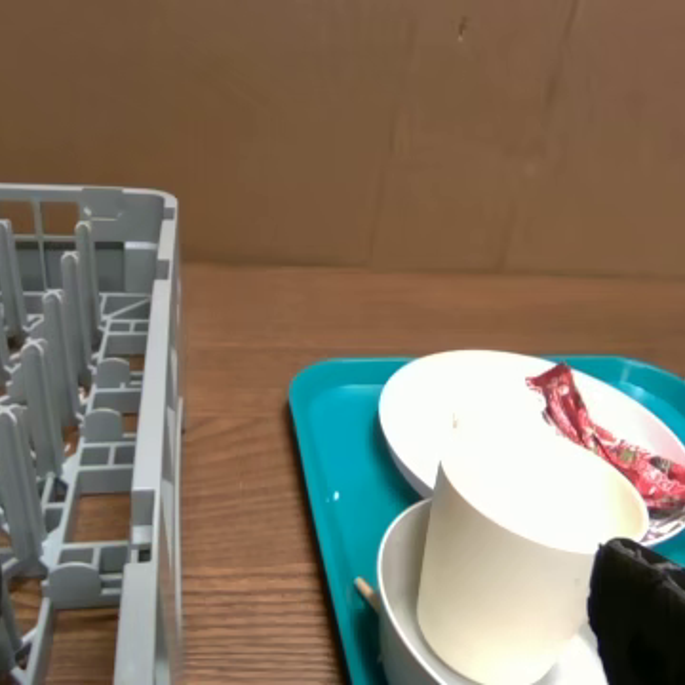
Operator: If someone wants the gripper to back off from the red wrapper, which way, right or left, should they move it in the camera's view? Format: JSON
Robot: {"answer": "left"}
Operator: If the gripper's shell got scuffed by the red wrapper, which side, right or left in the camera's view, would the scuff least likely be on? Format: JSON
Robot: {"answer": "left"}
